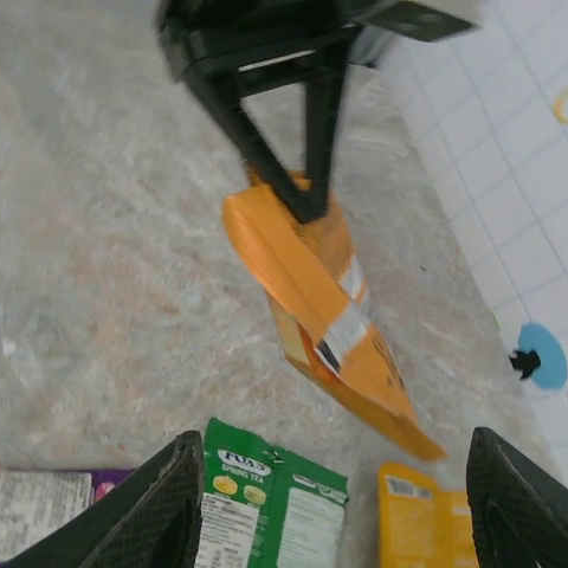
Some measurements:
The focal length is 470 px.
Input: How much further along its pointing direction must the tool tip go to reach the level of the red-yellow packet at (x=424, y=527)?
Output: 197 millimetres
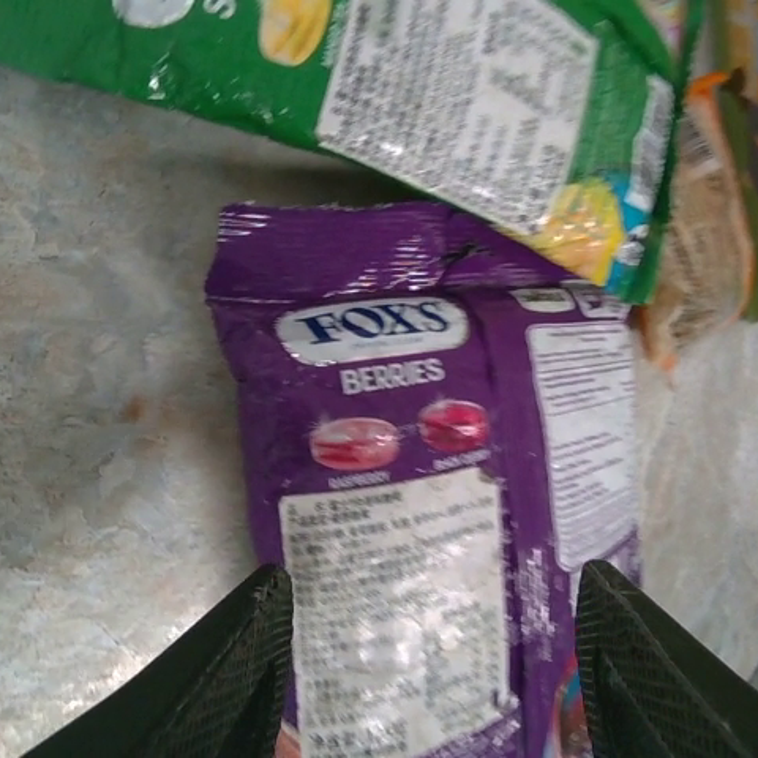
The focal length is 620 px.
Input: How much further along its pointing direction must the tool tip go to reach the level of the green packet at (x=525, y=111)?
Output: 77 millimetres
